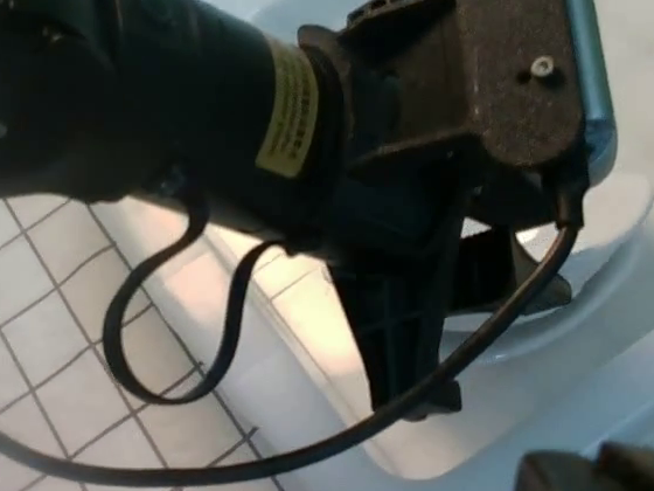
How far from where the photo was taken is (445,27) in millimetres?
311

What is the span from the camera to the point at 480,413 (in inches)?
18.66

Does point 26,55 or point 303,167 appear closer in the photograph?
point 26,55

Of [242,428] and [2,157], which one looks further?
[242,428]

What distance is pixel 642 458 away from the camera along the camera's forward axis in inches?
4.31

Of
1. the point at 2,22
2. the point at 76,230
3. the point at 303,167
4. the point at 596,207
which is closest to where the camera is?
the point at 2,22

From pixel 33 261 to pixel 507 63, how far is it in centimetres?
36.5

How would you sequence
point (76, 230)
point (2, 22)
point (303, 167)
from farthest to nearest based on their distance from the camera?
1. point (76, 230)
2. point (303, 167)
3. point (2, 22)

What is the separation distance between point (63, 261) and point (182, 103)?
0.33 m

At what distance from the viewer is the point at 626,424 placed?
1.039 feet

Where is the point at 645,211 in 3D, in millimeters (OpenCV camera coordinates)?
(133, -14, 467)

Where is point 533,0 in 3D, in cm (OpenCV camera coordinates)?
(5.4, -6.5, 29.1)

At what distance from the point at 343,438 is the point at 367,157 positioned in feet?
0.28

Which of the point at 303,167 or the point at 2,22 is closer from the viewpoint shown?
the point at 2,22

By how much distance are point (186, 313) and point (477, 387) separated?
16.2cm

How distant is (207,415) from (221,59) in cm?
26.5

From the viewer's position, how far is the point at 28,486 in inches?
20.05

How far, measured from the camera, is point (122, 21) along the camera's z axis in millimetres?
256

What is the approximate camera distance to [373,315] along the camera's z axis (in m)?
0.33

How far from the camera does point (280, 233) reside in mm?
307

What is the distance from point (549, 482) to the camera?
4.08 inches

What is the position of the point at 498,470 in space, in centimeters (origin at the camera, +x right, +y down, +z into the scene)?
(4.9, 6.5, 31.5)
